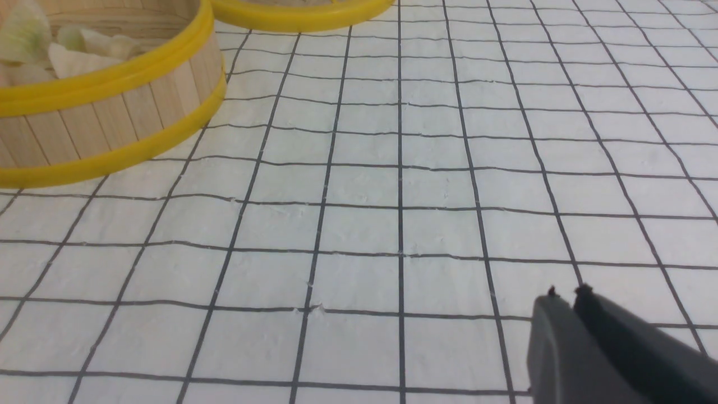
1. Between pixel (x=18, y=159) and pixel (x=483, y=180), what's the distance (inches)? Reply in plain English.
My estimate is 11.6 inches.
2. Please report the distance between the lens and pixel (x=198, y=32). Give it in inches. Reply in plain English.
Roughly 14.1 inches.
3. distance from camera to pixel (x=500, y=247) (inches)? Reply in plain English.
Looks like 11.6 inches.
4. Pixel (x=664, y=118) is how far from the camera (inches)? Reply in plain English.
About 15.7 inches from the camera.
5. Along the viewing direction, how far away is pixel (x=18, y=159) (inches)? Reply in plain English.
It's roughly 12.5 inches from the lens.
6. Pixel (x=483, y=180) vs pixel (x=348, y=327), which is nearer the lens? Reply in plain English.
It's pixel (x=348, y=327).
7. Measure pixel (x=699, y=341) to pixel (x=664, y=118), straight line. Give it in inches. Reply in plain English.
Around 8.4 inches.
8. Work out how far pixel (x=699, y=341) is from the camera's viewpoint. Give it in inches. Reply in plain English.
Depth: 9.9 inches.
